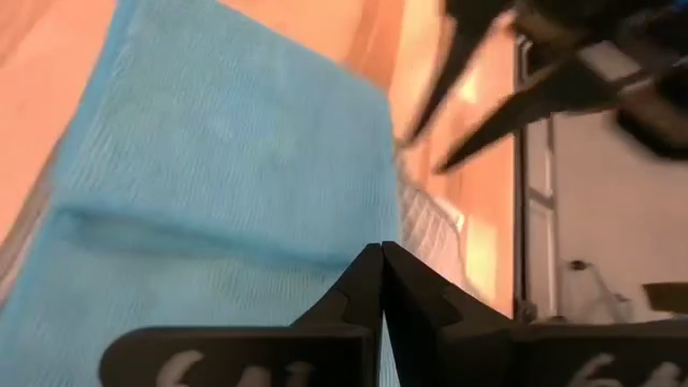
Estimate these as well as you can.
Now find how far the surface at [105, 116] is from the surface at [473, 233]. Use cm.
23.2
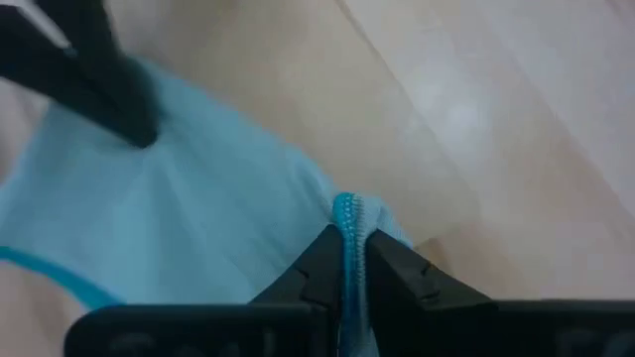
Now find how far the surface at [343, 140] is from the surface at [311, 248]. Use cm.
6.7
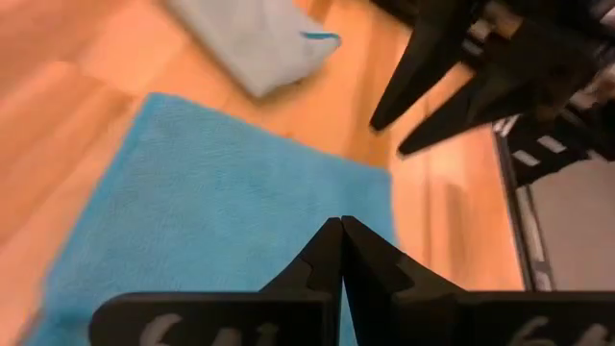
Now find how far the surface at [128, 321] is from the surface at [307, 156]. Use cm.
17.9
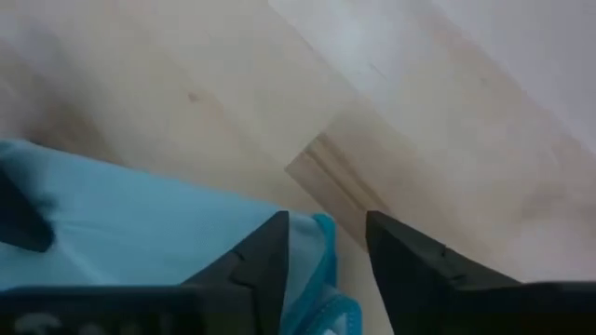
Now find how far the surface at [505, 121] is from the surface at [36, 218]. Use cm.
20.1
